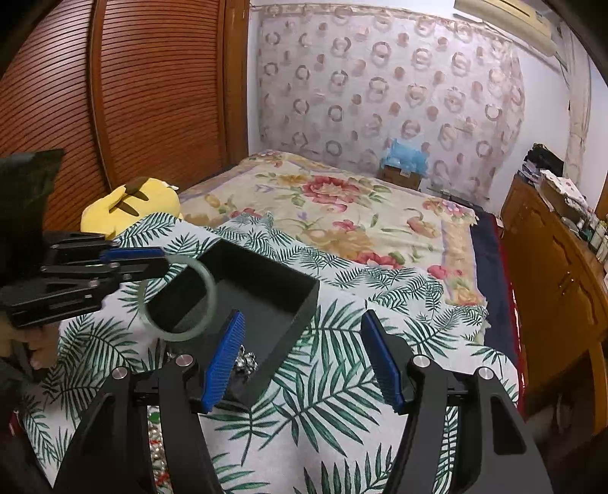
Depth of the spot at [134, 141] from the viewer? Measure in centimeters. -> around 67.7 cm
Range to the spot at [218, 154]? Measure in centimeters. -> around 118.4 cm
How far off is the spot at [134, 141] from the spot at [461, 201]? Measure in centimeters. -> around 218.2 cm
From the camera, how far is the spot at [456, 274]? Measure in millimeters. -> around 699 mm
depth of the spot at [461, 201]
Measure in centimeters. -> around 156.9 cm
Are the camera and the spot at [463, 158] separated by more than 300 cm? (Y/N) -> N
